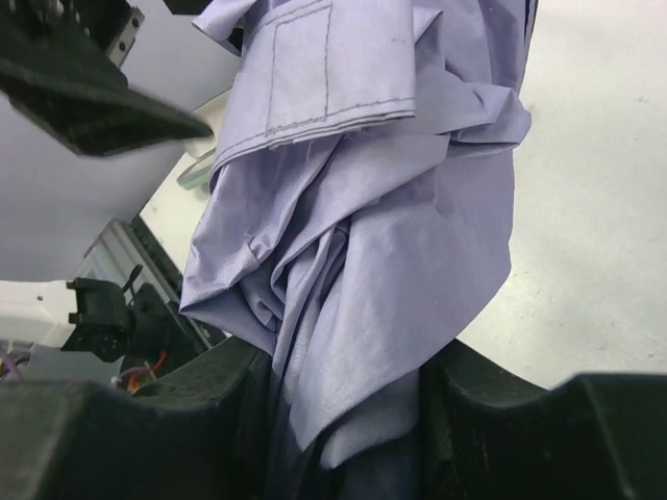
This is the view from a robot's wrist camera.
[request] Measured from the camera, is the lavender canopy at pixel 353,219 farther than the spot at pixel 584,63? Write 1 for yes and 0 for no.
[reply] 0
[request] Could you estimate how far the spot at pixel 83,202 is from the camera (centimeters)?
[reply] 78.8
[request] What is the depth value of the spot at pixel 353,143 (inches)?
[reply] 3.3
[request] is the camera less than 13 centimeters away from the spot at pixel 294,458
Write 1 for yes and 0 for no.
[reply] 1
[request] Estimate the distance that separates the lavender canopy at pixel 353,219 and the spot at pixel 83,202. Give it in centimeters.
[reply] 82.9
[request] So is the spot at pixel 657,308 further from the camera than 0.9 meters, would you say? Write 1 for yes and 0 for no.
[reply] 0
